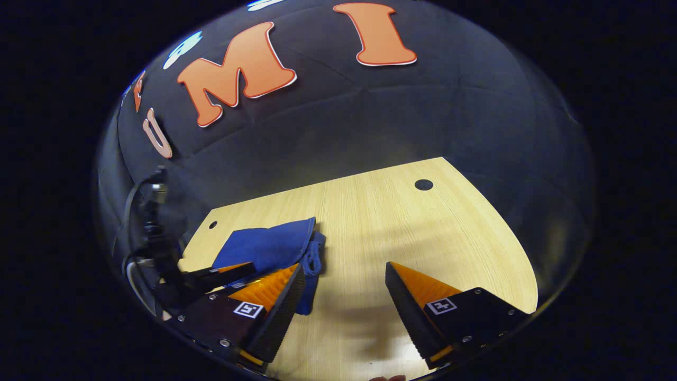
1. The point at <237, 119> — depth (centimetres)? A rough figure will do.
roughly 40 cm
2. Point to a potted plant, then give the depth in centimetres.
not in the image
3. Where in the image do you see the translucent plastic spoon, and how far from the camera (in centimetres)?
translucent plastic spoon not visible
